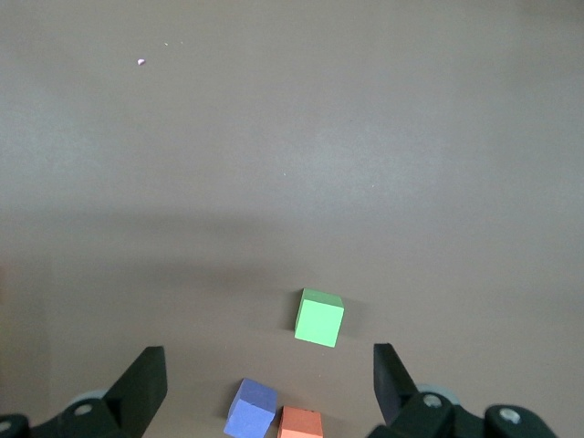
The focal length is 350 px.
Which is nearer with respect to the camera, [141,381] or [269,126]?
[141,381]

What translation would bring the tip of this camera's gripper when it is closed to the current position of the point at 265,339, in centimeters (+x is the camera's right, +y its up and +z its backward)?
(-3.6, -13.1, -40.0)

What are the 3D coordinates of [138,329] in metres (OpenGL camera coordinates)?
(-0.248, -0.174, -0.558)

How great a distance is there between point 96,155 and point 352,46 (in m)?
0.420

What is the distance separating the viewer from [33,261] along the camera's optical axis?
1.784ft

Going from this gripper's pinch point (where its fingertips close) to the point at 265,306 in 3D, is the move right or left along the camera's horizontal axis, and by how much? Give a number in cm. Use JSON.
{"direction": "left", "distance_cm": 3.4}

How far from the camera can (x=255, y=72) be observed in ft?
1.725

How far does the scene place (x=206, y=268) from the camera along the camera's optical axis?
0.551 m

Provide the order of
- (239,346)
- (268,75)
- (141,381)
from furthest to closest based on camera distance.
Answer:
1. (239,346)
2. (268,75)
3. (141,381)

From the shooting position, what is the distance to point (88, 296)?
1.808ft

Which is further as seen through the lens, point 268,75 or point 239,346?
point 239,346

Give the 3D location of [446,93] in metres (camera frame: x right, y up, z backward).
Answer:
(0.233, 0.194, -0.535)

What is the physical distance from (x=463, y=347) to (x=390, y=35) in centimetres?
50.6

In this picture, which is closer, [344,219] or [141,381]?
[141,381]

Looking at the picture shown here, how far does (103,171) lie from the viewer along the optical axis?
534 mm

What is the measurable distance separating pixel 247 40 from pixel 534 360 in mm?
686

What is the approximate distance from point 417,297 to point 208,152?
400mm

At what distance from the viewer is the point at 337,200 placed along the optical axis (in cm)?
54.7

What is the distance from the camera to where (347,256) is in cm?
55.6

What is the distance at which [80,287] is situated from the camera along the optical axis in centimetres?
55.0

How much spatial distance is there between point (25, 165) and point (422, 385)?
0.707 metres

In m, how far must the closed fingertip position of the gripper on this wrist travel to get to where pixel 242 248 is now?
0.393

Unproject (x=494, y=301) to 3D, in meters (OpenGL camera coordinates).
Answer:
(0.324, -0.132, -0.568)

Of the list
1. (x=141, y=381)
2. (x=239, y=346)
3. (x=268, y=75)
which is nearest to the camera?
(x=141, y=381)

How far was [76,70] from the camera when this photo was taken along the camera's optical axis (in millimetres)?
519

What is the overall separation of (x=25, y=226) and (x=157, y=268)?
8.33 inches

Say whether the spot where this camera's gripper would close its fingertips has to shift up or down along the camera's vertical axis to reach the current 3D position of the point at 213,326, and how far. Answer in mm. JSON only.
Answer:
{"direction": "down", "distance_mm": 108}
